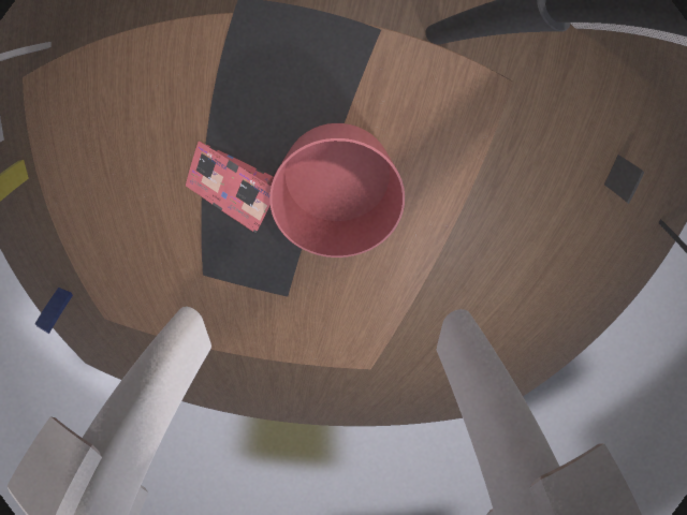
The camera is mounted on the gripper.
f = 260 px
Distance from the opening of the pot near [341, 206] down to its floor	10cm
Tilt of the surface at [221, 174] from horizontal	13°
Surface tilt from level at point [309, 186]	0°
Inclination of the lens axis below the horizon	50°
